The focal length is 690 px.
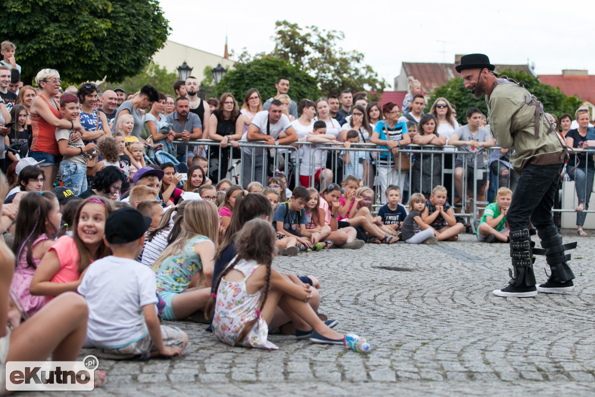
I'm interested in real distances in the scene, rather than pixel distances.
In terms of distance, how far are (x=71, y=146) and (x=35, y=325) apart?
17.9 ft

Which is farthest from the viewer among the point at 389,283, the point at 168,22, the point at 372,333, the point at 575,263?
the point at 168,22

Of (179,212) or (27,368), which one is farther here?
(179,212)

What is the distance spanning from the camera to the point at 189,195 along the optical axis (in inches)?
337

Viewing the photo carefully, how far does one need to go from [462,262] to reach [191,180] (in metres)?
3.89

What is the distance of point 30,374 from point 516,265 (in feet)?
15.3

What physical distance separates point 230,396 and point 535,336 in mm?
2548

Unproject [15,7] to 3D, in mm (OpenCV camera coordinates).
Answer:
(-8646, -5862, 21047)

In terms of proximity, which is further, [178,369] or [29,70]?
[29,70]

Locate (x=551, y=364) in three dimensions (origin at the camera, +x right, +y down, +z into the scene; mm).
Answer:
(1611, 1048, 4344)

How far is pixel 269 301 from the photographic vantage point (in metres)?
4.71

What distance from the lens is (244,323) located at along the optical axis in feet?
15.1

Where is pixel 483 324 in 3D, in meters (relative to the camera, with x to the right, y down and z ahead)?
(1.46, 0.99, 5.39)

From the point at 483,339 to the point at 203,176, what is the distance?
18.9ft

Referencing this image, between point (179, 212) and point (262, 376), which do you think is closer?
point (262, 376)

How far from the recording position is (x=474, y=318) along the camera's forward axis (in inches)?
222

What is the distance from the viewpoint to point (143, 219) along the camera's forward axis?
431 centimetres

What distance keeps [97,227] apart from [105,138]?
438cm

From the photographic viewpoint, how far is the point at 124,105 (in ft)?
32.9

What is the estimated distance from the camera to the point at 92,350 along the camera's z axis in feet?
14.3

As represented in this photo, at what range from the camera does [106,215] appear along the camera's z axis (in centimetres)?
458

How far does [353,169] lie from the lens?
489 inches

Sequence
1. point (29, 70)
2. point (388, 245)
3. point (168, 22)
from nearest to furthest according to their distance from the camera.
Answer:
point (388, 245)
point (29, 70)
point (168, 22)
